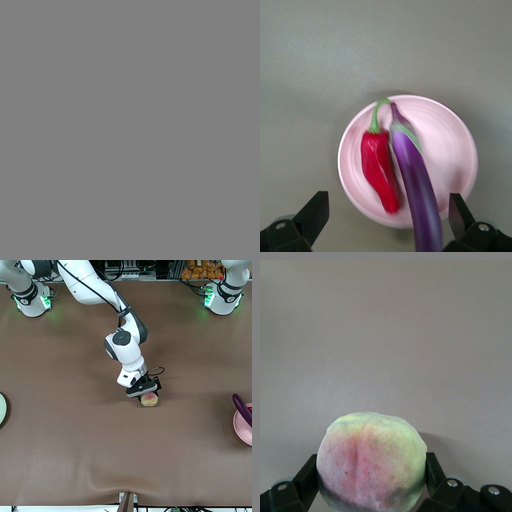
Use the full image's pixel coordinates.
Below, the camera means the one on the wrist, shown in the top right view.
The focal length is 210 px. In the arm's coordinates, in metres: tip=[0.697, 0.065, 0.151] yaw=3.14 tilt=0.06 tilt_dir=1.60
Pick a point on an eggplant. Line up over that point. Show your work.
Eggplant: at (417, 183)
Where the gripper would land: (395, 155)
Error right in the picture ≈ 0.030 m
Error up in the picture ≈ -0.028 m
Picture right, in the arm's axes = (cos(yaw), sin(yaw)) = (cos(3.14), sin(3.14)) = (-1.000, 0.002)
Picture up, in the arm's axes = (-sin(yaw), cos(yaw)) = (-0.002, -1.000)
Move = error right * picture right + error up * picture up = 0.030 * (-1.000, 0.002) + (-0.028) * (-0.002, -1.000) = (-0.030, 0.028) m
Target = tip + move = (0.697, 0.065) + (-0.030, 0.028) = (0.667, 0.093) m
Distance to move = sqrt((-0.030)^2 + 0.028^2) = 0.041 m
Already lined up (within 0.02 m)? 0.041 >= 0.02, so no
